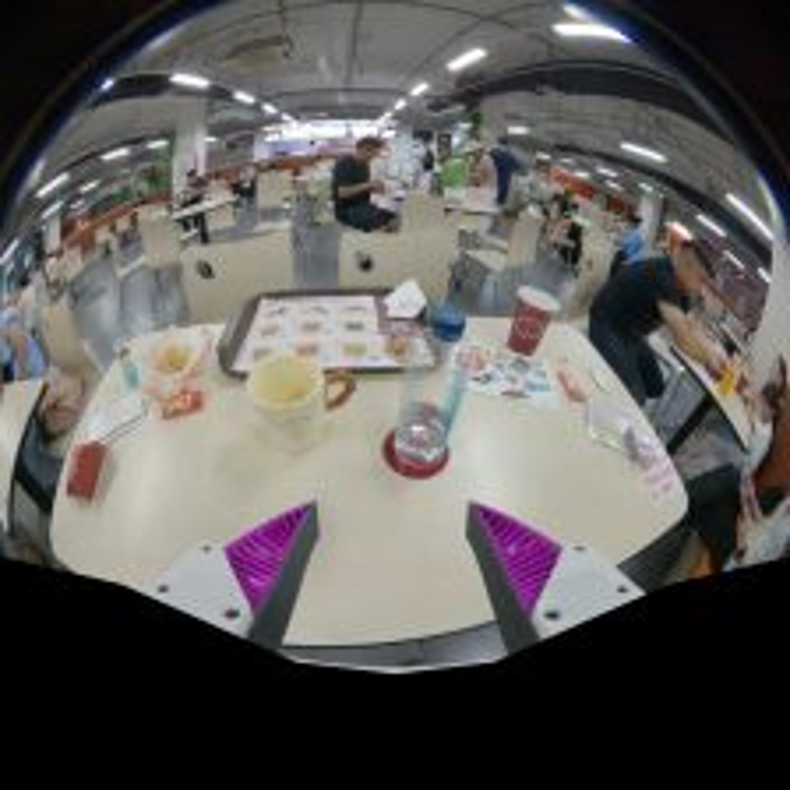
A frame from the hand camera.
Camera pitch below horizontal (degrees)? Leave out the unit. 45
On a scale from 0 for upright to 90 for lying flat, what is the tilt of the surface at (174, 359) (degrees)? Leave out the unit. 79
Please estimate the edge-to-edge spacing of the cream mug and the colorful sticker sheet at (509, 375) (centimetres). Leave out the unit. 23.0
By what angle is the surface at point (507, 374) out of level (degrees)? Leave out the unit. 1
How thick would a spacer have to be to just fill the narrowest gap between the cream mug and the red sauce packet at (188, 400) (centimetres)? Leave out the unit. 13.1
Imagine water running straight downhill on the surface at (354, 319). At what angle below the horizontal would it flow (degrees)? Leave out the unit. 1
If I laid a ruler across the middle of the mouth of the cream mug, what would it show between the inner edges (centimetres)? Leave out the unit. 8.6
